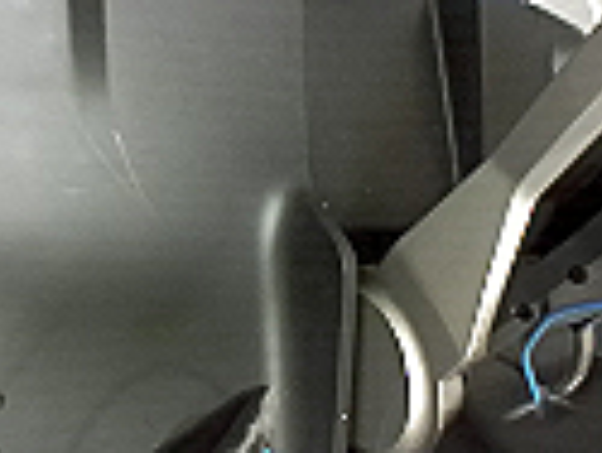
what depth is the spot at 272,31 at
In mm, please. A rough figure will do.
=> Somewhere near 280 millimetres.
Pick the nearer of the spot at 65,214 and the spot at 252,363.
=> Closer: the spot at 65,214
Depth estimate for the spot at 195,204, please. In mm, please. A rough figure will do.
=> Its depth is about 253 millimetres.
